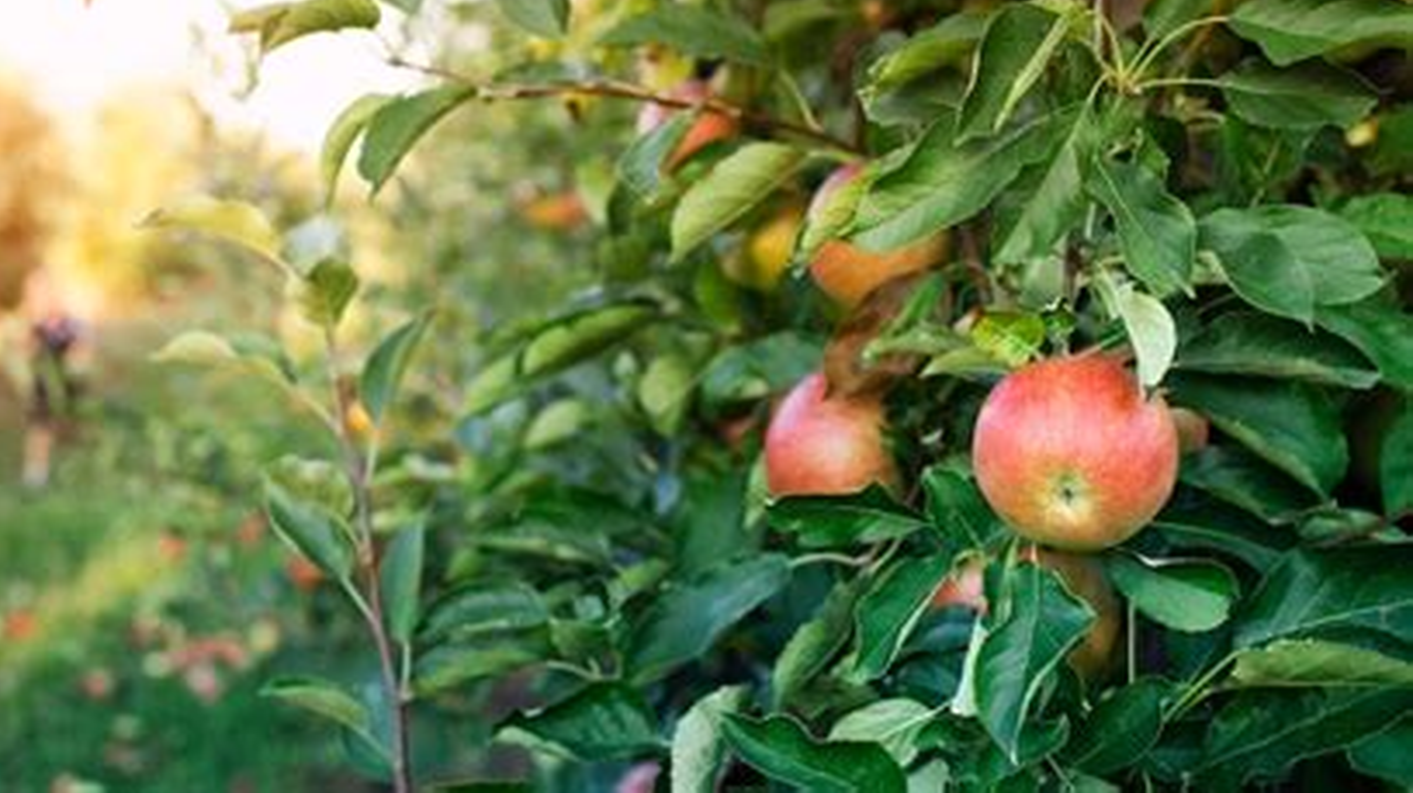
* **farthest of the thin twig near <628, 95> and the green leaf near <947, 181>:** thin twig
